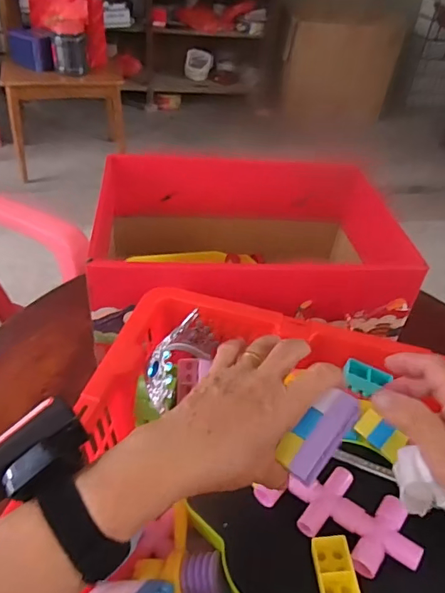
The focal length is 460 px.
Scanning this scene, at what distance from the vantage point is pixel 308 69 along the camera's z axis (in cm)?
223.9

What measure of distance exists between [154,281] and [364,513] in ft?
1.003

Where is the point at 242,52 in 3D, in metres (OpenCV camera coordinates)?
(0.100, -1.237, 2.355)

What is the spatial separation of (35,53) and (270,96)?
123.2 centimetres

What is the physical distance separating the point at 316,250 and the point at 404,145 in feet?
5.697

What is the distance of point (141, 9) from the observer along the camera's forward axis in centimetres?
209.9

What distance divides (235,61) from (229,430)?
2.453 metres

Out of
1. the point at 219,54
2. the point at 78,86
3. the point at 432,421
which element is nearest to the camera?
the point at 432,421

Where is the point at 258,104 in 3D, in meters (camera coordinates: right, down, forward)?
(0.191, -1.016, 2.464)

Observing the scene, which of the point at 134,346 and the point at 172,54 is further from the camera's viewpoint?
the point at 172,54

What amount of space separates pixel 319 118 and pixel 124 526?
7.661 ft

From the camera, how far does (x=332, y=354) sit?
18.85 inches

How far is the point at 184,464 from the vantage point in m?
0.266

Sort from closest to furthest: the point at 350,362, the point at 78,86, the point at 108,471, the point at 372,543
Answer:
the point at 108,471, the point at 372,543, the point at 350,362, the point at 78,86

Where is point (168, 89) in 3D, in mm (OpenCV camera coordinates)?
(-271, -1045, 2352)

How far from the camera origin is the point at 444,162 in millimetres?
2261

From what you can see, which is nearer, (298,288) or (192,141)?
(298,288)

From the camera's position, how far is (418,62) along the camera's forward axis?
2.449 metres

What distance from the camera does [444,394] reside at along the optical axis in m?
0.316

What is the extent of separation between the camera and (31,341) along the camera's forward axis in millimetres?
624

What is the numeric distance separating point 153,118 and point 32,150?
557 mm

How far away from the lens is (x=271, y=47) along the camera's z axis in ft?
7.497

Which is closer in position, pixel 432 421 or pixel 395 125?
pixel 432 421
